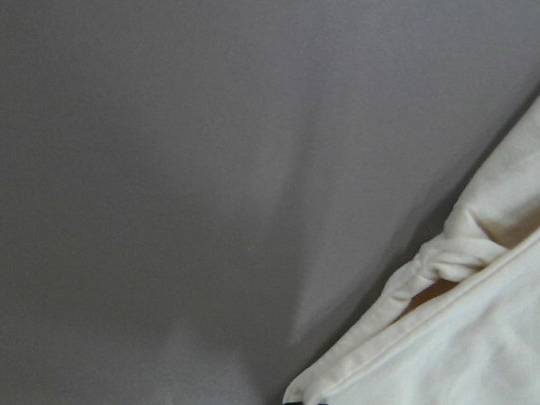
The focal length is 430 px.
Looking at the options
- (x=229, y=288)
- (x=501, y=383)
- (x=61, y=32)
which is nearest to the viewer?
(x=61, y=32)

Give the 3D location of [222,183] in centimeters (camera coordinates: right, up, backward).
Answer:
(-1.6, 0.6, -14.7)

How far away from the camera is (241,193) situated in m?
0.150

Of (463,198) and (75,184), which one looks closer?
(75,184)

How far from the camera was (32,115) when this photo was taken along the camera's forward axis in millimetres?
129

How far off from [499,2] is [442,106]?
0.049 m

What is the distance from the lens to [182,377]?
151 millimetres

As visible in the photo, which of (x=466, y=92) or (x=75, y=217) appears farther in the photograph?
(x=466, y=92)

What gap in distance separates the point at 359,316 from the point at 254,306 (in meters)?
0.043

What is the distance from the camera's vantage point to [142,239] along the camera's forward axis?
5.60 inches

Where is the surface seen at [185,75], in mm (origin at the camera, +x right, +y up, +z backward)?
(-27, 41, -140)

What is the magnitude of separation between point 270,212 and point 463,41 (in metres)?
0.102

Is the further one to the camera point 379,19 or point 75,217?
point 379,19

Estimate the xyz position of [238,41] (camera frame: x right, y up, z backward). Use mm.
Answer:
(-11, 54, -143)

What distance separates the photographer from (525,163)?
163 mm

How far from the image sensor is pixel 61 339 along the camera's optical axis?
0.139 meters

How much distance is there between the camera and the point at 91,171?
0.136 m

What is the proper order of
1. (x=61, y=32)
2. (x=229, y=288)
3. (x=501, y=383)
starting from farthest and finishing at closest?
1. (x=501, y=383)
2. (x=229, y=288)
3. (x=61, y=32)

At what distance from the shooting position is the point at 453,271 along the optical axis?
6.17 inches

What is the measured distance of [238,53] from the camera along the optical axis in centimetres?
14.4

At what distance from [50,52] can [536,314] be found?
19.9cm

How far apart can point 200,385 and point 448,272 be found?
0.098 metres

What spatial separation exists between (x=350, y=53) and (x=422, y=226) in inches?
2.87
